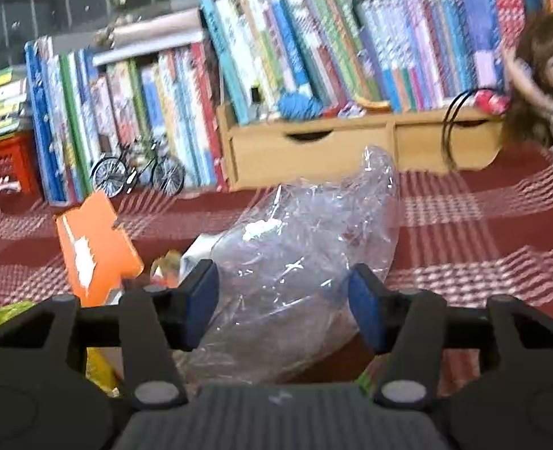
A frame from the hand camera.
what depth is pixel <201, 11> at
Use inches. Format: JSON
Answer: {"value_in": 24}
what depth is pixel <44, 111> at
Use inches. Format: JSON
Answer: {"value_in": 25}
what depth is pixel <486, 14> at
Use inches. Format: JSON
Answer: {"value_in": 21}
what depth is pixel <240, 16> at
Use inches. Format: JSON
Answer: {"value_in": 24}
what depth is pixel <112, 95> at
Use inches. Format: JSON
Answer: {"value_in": 26}
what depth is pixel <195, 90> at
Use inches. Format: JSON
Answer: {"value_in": 25}
